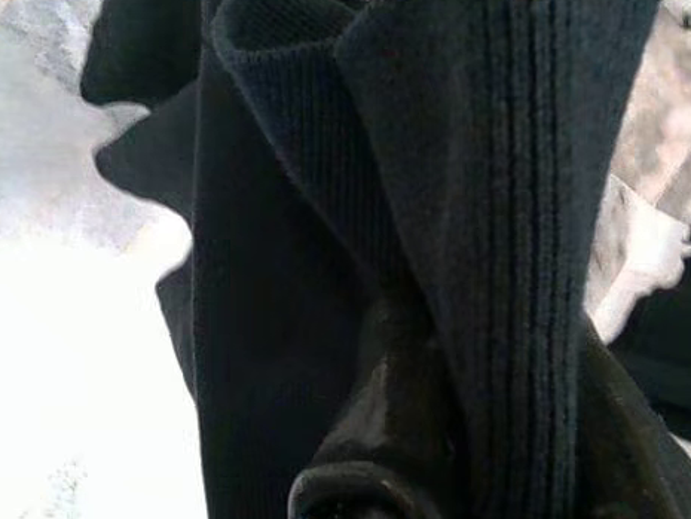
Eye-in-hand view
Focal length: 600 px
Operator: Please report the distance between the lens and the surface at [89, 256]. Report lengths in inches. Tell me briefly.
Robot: The camera is separated from the surface at [89, 256] by 28.1 inches.
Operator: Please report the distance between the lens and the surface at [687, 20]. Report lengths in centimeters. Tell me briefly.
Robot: Measured from the camera, the surface at [687, 20] is 108.5 centimeters away.
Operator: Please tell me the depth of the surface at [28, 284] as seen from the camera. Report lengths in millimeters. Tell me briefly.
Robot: The surface at [28, 284] has a depth from the camera of 689 millimeters.
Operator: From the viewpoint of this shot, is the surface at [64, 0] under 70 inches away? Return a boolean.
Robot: true
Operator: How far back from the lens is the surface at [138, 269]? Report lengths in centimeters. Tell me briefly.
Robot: The range from the camera to the surface at [138, 269] is 74.0 centimeters.
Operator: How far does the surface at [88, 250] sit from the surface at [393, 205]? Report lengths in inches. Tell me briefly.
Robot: As the crow flies, the surface at [393, 205] to the surface at [88, 250] is 27.8 inches.
